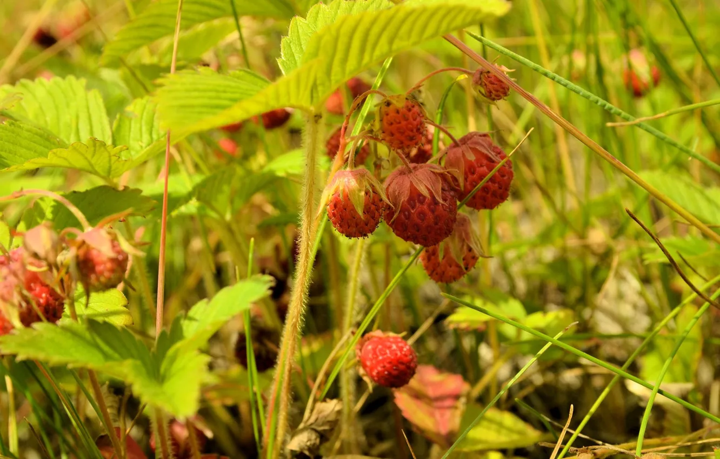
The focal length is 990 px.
Question: Distance, the green leaf at pixel (204, 95) to the unripe strawberry at pixel (420, 203)? Measure in inches.
Answer: 1.7

Question: Distance from camera: which is greater, the drooping leaf at pixel (101, 205) or the green leaf at pixel (204, 95)?
Answer: drooping leaf

Question: Looking at the cluster of strawberries at pixel (420, 181), how wide is it? Measure in inches.
Answer: 1.3

